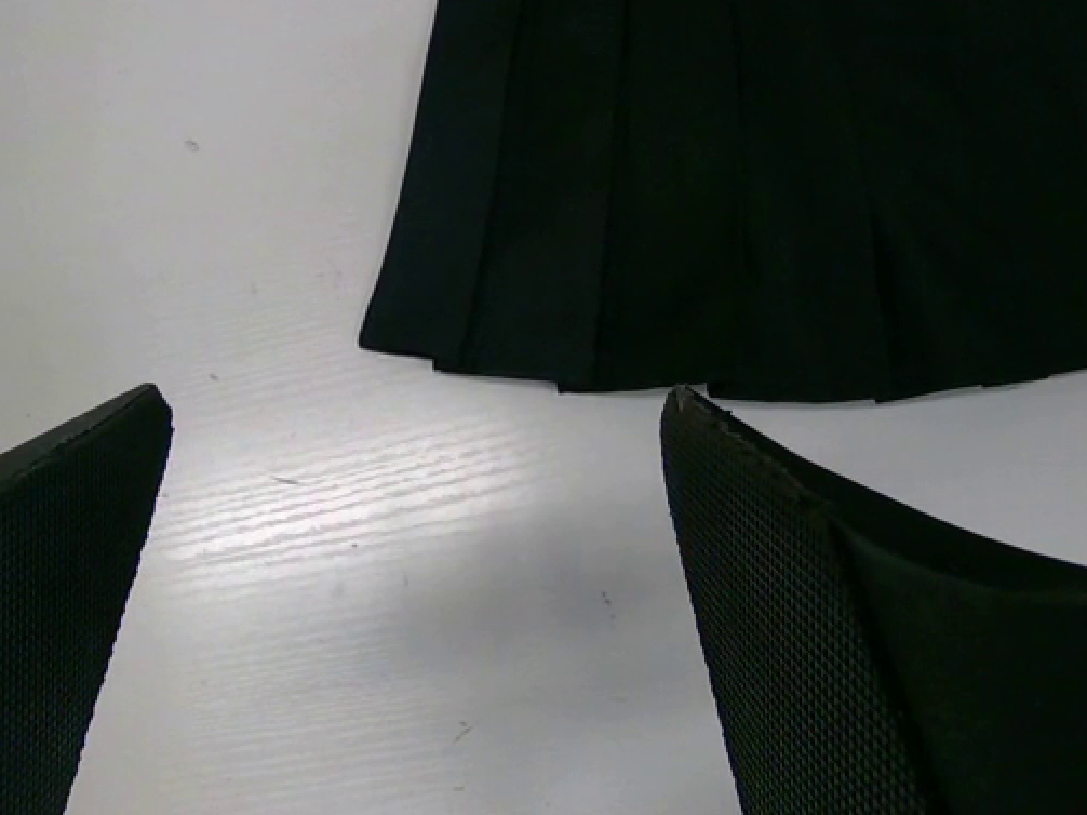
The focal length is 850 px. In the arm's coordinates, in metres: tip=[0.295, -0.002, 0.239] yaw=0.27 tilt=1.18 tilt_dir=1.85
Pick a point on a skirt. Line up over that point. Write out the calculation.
Skirt: at (776, 122)
Going straight down, the gripper lands at: (451, 499)
Offset right in the image ~ 0.149 m
Offset up in the image ~ 0.166 m
Image right, in the arm's axes = (cos(yaw), sin(yaw)) = (cos(0.27), sin(0.27)) = (0.964, 0.267)
Image up, in the arm's axes = (-sin(yaw), cos(yaw)) = (-0.267, 0.964)
Move = offset right * image right + offset up * image up = 0.149 * (0.964, 0.267) + 0.166 * (-0.267, 0.964) = (0.099, 0.200) m
Goal = tip + move = (0.295, -0.002) + (0.099, 0.200) = (0.394, 0.198) m
Distance to move = sqrt(0.099**2 + 0.200**2) = 0.223 m
Lined up already (within 0.02 m)? 0.223 >= 0.02, so no
